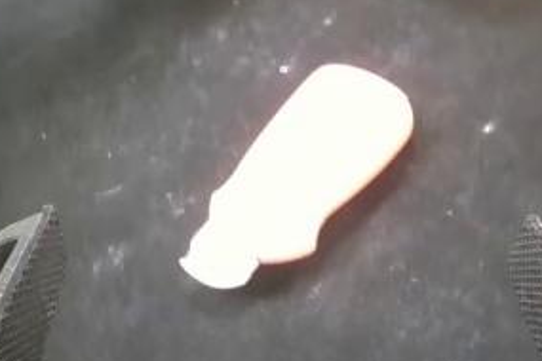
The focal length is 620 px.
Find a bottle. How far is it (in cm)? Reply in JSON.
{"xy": [335, 133], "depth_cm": 26.9}
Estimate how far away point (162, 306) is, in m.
0.282
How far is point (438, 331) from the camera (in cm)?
23.3
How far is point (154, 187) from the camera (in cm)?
32.2
